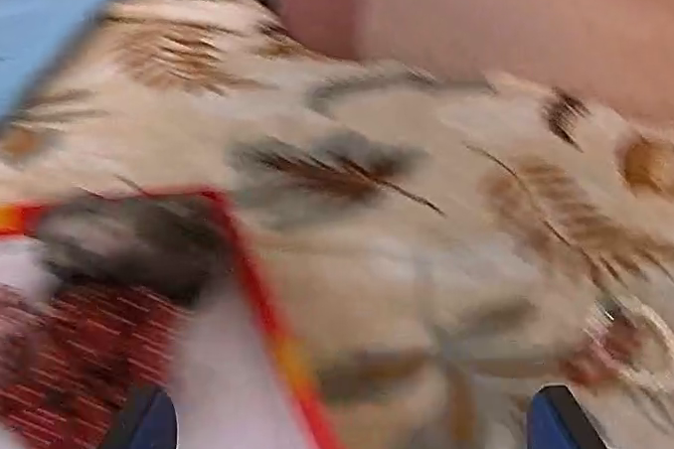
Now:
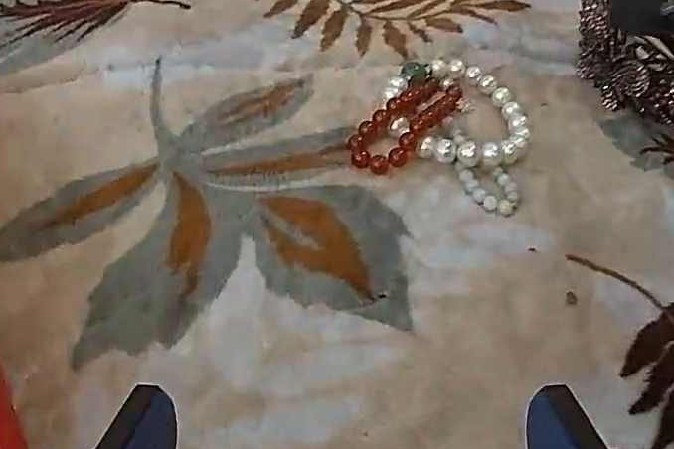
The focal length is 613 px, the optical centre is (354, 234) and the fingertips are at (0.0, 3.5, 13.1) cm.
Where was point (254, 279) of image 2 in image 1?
out of view
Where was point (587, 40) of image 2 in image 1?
out of view
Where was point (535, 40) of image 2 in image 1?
out of view
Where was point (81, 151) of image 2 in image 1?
[367, 327]
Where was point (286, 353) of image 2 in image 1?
out of view
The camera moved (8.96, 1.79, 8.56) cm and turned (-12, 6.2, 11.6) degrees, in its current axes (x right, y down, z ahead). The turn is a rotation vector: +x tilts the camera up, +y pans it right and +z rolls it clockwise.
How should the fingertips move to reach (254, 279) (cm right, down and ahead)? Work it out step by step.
Match in image 1: out of view, so can't triangulate
Depth ≈ 20.0 cm
Right of the camera = (x - centre x) * depth / focal length = (254 - 354) * 20.0 / 613 = -3.3 cm
Down from the camera = (y - centre y) * depth / focal length = (279 - 234) * 20.0 / 613 = 1.5 cm
From the fingertips = (right, down, depth) - fingertips = (-3.3, 1.5, 20.0) - (0.0, 3.5, 13.1) = (-3.3, -2.0, 6.9) cm
Would the fingertips close on that exact spot? no
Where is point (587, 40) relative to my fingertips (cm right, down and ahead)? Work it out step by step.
Match in image 1: out of view, so can't triangulate
Depth ≈ 29.1 cm
Right of the camera ≈ 12.1 cm
Down from the camera ≈ -10.1 cm
From the fingertips = (right, down, depth) - fingertips = (12.1, -10.1, 29.1) - (0.0, 3.5, 13.1) = (12.1, -13.6, 16.0) cm
Would the fingertips close on that exact spot? no
